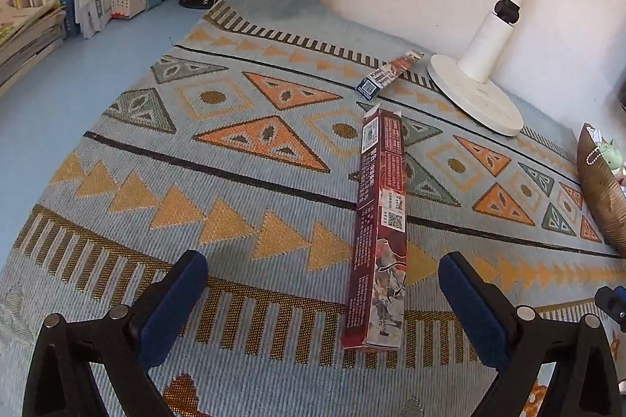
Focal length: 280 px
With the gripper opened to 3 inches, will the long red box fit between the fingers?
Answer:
Yes
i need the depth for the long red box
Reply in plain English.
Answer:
Its depth is about 5.1 inches.
